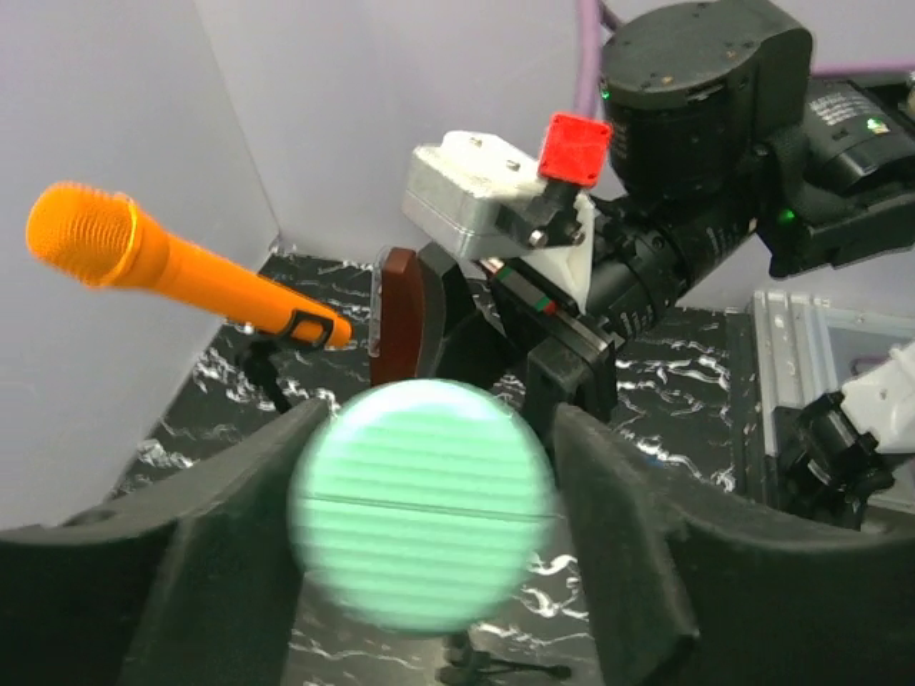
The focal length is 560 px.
If the orange microphone at 93,235 were slid right in the camera's view with the gripper held still, would the two get closer?
A) yes
B) no
A
On which side of the orange microphone at 93,235, left or right as the camera sees it, should a brace go so it doesn't tip when the gripper pulls it sideways?
A) right
B) left
A
